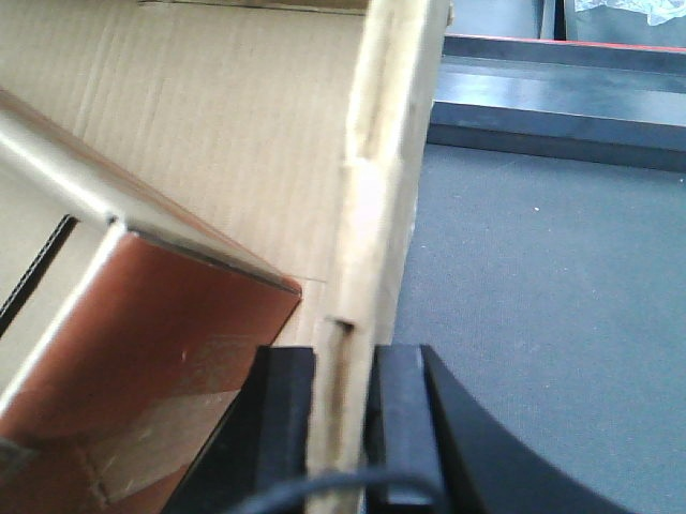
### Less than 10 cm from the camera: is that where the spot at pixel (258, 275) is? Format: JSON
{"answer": false}

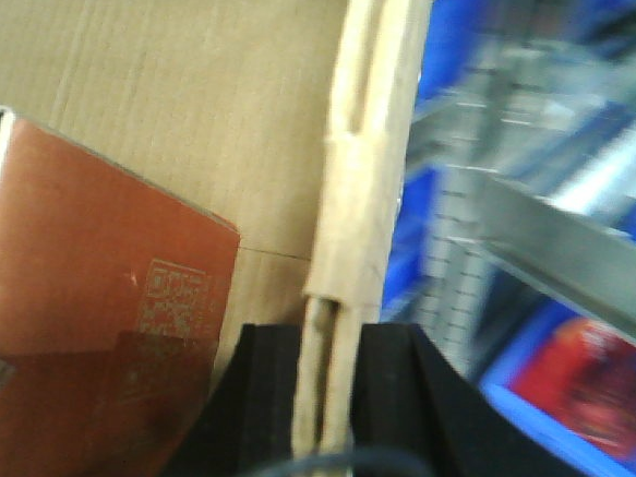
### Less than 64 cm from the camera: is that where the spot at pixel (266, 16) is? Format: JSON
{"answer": true}

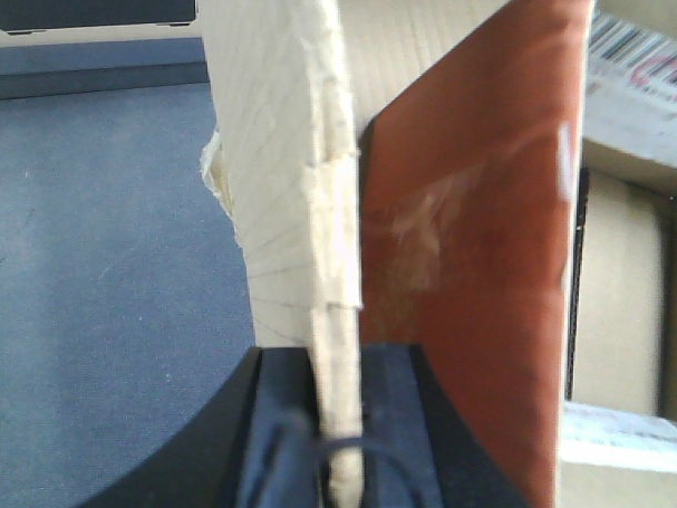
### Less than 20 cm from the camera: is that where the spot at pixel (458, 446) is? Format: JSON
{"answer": true}

